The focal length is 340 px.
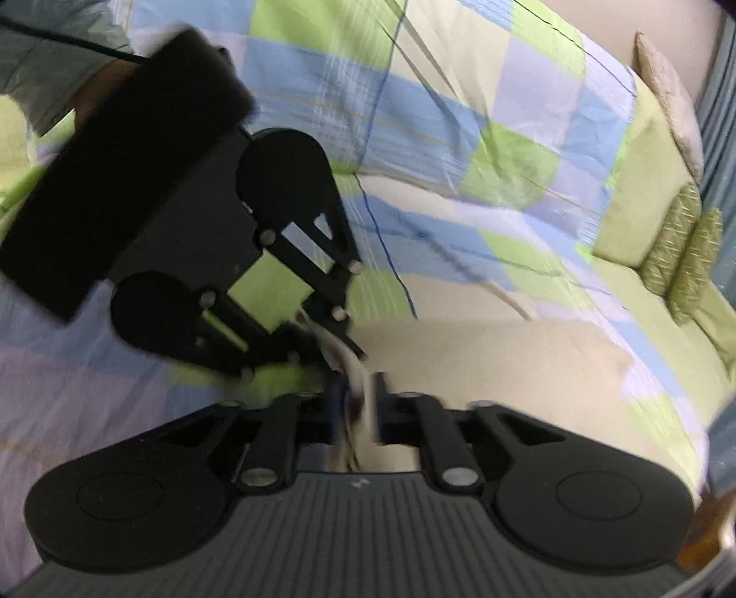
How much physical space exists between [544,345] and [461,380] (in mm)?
116

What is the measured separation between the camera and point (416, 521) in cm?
4.4

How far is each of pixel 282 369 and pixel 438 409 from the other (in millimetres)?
116

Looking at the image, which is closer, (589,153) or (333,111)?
(333,111)

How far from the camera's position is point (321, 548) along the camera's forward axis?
3.8 cm

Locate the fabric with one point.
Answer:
(357,400)

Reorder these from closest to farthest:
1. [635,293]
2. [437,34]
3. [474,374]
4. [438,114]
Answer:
1. [474,374]
2. [437,34]
3. [438,114]
4. [635,293]

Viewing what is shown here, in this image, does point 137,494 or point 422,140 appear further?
point 422,140

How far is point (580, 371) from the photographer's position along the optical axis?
0.255 meters

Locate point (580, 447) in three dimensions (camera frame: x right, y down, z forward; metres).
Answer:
(0.048, 0.033, 0.056)

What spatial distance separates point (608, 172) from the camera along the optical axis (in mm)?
535

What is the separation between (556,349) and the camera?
0.269 meters

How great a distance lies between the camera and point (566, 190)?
0.557m

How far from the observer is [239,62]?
1.094 ft

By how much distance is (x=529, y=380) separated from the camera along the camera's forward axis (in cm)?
23.0

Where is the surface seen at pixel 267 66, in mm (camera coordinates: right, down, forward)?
(-119, -291, 345)

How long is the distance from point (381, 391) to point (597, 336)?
1.102ft

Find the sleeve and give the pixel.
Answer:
(51,55)

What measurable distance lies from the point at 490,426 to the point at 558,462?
0.021 metres
